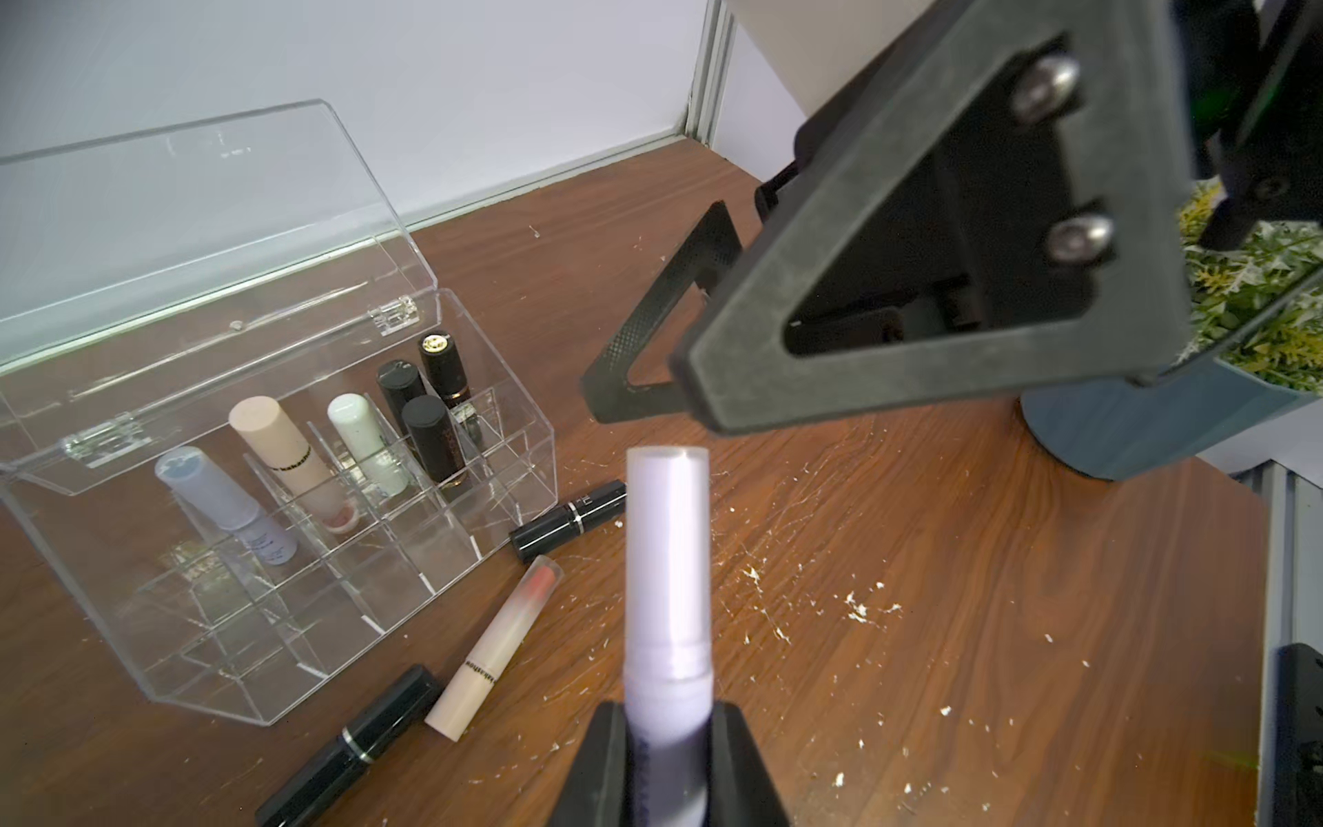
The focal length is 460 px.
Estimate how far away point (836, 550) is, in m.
0.315
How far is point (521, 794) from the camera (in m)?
0.221
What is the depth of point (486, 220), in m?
0.460
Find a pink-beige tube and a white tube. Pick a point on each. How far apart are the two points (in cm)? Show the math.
Pink-beige tube: pixel (470, 684), depth: about 22.6 cm
White tube: pixel (668, 535), depth: about 8.3 cm
Gap across the image: about 13.2 cm
Depth gap = 22.6 - 8.3 = 14.3 cm
Straight-line distance = sqrt(gap across the image^2 + depth gap^2) = sqrt(13.2^2 + 14.3^2) = 19.5 cm
